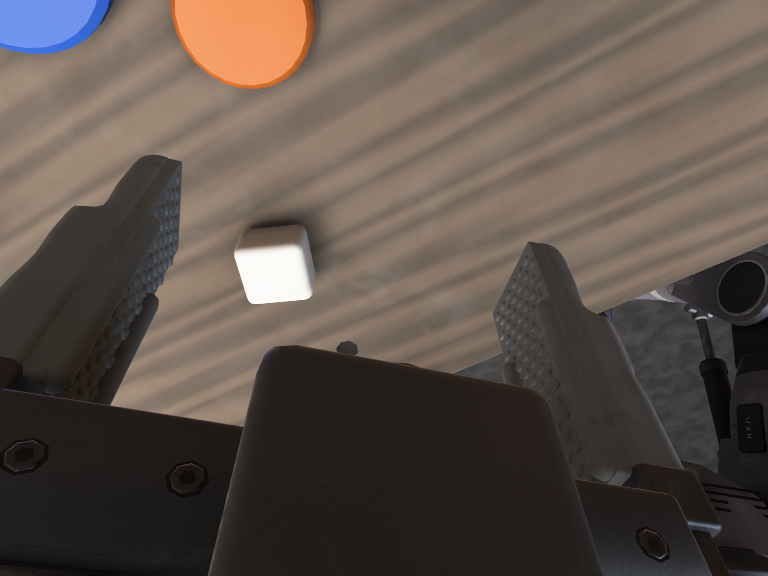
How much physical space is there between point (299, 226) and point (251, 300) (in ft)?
0.173

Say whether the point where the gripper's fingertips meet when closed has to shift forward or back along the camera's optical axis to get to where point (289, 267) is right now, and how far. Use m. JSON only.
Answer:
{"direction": "forward", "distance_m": 0.160}

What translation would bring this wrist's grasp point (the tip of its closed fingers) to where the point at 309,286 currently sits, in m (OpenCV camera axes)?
(-0.035, 0.012, 0.171)

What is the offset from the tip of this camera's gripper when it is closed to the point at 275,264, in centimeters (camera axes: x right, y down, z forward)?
(-5.3, -0.1, 15.9)

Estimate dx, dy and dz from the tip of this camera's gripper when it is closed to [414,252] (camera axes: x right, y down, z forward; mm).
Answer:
(28, -10, 189)

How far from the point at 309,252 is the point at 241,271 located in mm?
42

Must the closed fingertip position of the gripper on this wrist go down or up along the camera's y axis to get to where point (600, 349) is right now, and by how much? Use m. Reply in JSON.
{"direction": "down", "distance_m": 0.026}

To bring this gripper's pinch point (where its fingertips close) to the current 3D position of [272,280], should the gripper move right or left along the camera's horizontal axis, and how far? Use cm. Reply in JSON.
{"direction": "left", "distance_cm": 5.6}

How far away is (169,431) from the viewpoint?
2.72 inches

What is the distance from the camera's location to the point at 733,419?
0.770m

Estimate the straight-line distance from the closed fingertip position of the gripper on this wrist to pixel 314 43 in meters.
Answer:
0.161

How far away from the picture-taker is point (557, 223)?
1.102 ft

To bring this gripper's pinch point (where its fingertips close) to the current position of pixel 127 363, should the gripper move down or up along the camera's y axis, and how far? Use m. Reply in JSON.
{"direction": "down", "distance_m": 0.028}

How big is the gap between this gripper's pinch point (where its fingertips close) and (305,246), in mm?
170

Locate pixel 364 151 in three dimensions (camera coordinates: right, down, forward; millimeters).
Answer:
(-11, -75, 307)

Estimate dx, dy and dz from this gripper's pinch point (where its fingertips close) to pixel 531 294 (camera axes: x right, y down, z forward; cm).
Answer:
(4.7, 1.4, -1.2)

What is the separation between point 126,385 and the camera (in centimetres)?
41.0

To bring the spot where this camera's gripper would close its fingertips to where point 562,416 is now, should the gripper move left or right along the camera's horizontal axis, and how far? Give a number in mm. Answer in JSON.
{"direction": "right", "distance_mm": 47}

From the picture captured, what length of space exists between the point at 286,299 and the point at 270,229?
0.042 metres

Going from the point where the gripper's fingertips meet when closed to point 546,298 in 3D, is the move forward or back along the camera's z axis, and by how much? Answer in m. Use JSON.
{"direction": "back", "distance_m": 0.021}
